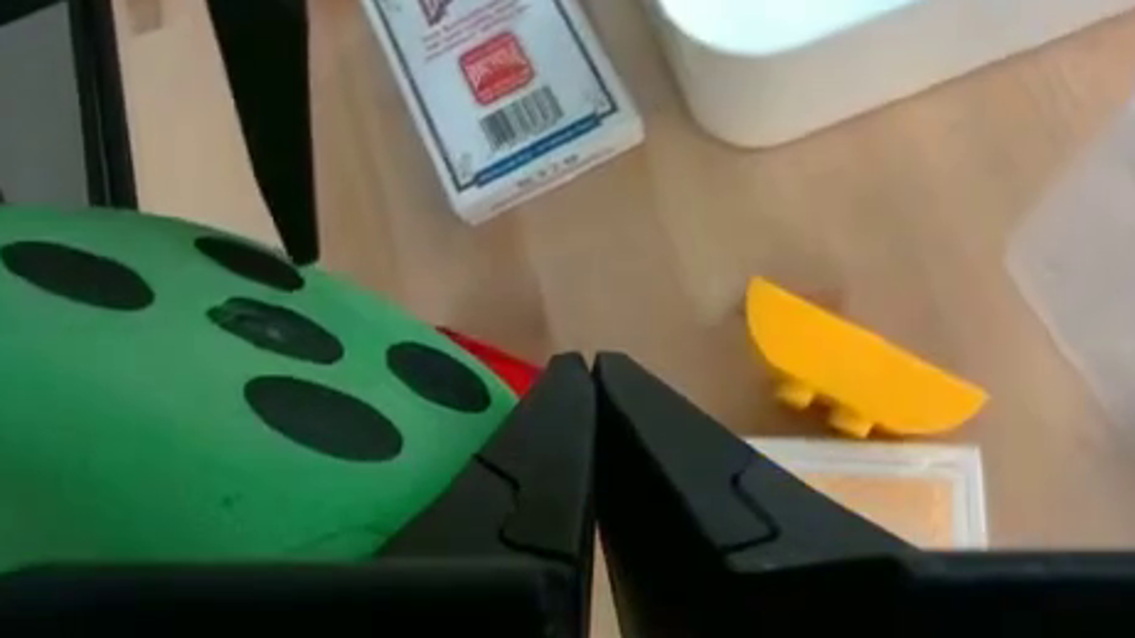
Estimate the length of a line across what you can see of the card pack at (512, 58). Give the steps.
True size ≈ 6.6 cm
Edges: (409, 110), (586, 22)
Apparent size = √((586 - 409)² + (110 - 22)²) = 198 px
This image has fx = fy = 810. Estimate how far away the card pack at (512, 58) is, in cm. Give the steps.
Depth = focal length × true size / apparent size = 810 × 6.6 / 198 = 27.0 cm
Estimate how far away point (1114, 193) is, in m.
0.228
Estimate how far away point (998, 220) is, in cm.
23.4
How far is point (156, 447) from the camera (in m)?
0.063
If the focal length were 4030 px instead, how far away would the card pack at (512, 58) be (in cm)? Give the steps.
Depth = focal length × true size / apparent size = 4030 × 6.6 / 198 = 134.3 cm
